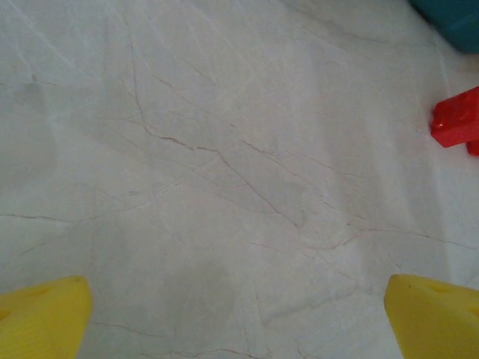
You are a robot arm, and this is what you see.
To grasp the small red lego at x=454, y=126, the jaws have to slide right.
For the jaws to point directly at the small red lego at x=454, y=126, the camera frame direction is up.
For the fingertips to be even with the small red lego at x=454, y=126, the arm must advance six inches.
